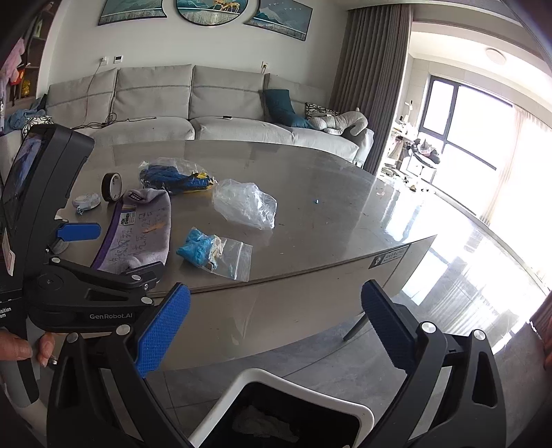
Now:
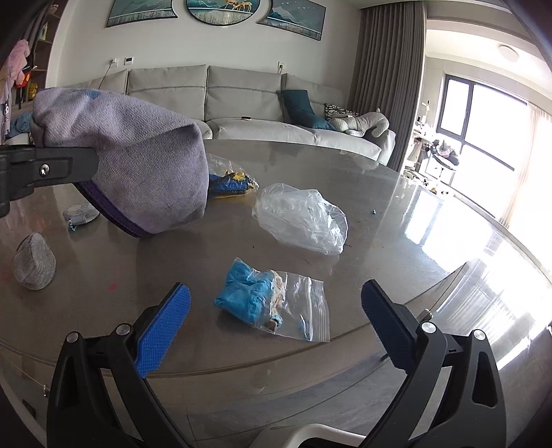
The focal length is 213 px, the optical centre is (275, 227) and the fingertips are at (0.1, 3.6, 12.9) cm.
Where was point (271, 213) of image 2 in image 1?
[222, 200]
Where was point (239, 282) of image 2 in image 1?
[193, 240]
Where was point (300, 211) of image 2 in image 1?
[239, 197]
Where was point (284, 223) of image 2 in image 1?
[229, 206]
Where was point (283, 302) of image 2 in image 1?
[220, 255]
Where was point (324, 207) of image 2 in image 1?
[258, 195]
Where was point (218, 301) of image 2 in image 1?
[178, 250]
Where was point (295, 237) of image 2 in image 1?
[236, 216]
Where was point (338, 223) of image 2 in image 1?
[270, 207]
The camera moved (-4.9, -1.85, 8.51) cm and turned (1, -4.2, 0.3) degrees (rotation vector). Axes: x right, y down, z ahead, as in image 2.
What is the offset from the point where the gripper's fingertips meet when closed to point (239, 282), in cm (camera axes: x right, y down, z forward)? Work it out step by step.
Same point in image 1: (193, 240)
Lens distortion: small
With the camera's turn undone = (193, 240) rotated by (-1, 4.2, -0.3) degrees = (210, 244)
Shift in y = 244 − 282 = -38 px
Pixels from centre = 244 − 227 = 17 px
Depth = (focal length × move down − pixels from centre × move ahead) / shift = (213 × (-1.85) − 17 × 8.51) / (-38) = (-394.05 − 144.67) / (-38) = -538.72 / (-38) = 14.2 cm
Right of the camera = (x − centre x) × depth / focal length = (239 − 275) × 14.2 / 213 = -2.4 cm
Down from the camera = (y − centre y) × depth / focal length = (282 − 227) × 14.2 / 213 = 3.7 cm
From the fingertips = (right, down, depth) − fingertips = (-2.4, 3.7, 14.2) − (0.1, 3.6, 12.9) = (-2.5, 0.1, 1.3) cm
Between the fingers? maybe
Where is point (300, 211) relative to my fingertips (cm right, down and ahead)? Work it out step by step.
Same point in image 1: (239, 197)
Lens distortion: small
With the camera's turn undone = (239, 197) rotated by (-1, 4.2, -0.3) degrees = (255, 201)
Shift in x = 255 − 300 = -45 px
Pixels from centre = 255 − 275 = -20 px
Depth = (focal length × move right − pixels from centre × move ahead) / shift = (213 × (-4.9) − (-20) × 8.51) / (-45) = (-1043.7 − (-170.2)) / (-45) = -873.5 / (-45) = 19.4 cm
Right of the camera = (x − centre x) × depth / focal length = (300 − 275) × 19.4 / 213 = 2.3 cm
Down from the camera = (y − centre y) × depth / focal length = (211 − 227) × 19.4 / 213 = -1.5 cm
From the fingertips = (right, down, depth) − fingertips = (2.3, -1.5, 19.4) − (0.1, 3.6, 12.9) = (2.2, -5.1, 6.5) cm
Between the fingers? no
